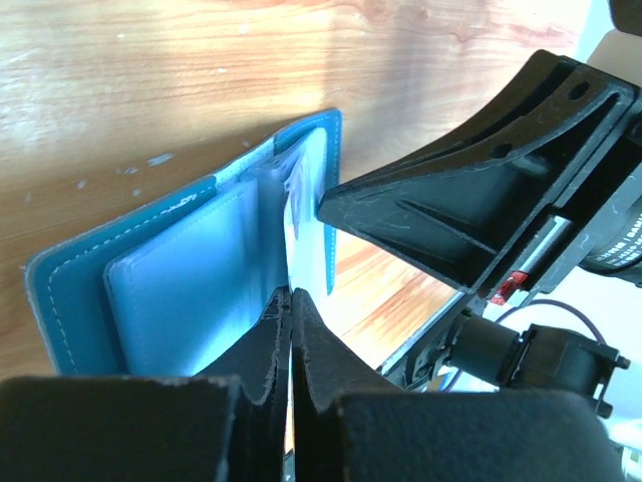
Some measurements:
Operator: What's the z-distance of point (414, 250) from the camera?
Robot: About 8.2 inches.
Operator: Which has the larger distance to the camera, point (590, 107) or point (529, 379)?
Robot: Point (529, 379).
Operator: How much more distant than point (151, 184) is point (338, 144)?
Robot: About 2.9 inches.
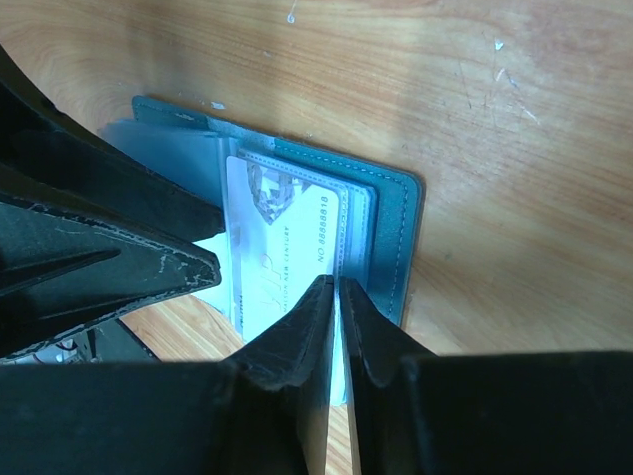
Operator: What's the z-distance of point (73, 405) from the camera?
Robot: About 1.3 inches.
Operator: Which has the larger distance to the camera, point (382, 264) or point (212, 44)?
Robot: Point (212, 44).
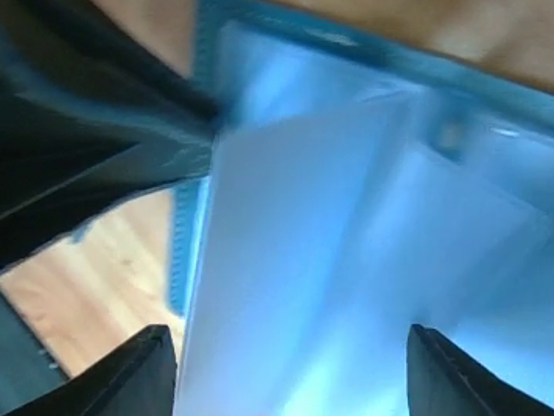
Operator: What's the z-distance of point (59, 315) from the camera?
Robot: About 10.8 inches.
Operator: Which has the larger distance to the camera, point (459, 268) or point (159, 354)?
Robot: Point (459, 268).
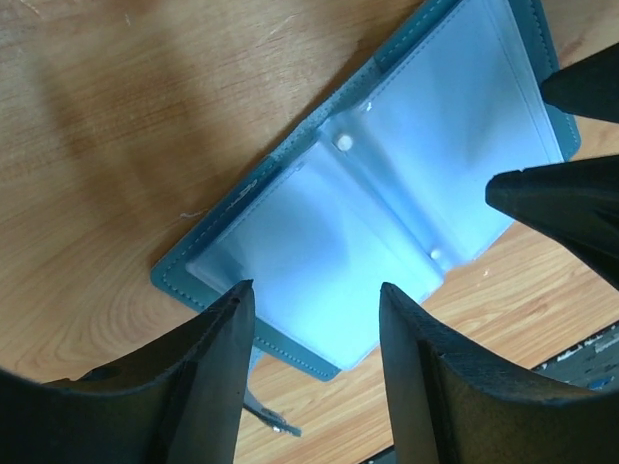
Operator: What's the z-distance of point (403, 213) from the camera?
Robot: About 6.5 inches.
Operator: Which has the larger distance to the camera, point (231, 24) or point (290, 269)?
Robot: Point (290, 269).
